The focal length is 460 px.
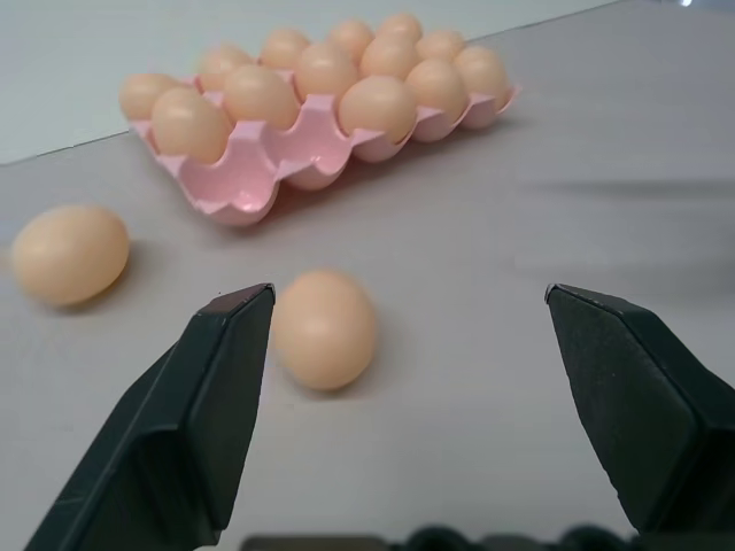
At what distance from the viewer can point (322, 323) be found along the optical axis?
15.7 cm

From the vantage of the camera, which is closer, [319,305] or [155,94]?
[319,305]

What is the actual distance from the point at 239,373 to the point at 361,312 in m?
0.090

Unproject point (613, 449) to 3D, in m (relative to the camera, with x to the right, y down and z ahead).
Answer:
(0.043, 0.030, 0.077)

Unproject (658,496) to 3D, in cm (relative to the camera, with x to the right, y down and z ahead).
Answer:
(4.3, 3.2, 6.6)

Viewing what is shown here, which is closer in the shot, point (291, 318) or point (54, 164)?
point (291, 318)

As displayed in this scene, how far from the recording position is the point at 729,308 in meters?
0.202

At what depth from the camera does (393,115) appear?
0.790 feet

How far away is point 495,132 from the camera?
0.313m

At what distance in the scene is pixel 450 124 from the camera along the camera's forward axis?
275mm

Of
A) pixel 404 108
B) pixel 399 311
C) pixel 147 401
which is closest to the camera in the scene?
pixel 147 401

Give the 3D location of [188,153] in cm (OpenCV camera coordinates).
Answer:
(-9.2, -6.5, 23.3)

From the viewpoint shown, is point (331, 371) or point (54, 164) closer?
point (331, 371)

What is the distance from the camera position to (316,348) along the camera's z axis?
15.6 cm

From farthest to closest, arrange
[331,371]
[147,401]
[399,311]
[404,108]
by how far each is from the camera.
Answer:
[404,108]
[399,311]
[331,371]
[147,401]

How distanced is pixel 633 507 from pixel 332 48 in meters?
0.279

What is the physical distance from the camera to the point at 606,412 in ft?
0.260

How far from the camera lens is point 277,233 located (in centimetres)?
23.4

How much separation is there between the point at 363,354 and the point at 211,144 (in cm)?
14.8

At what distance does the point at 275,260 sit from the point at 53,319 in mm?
98

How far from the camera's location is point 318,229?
0.237 meters

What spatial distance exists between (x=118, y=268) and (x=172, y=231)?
4.2cm

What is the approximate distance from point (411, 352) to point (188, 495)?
0.126m
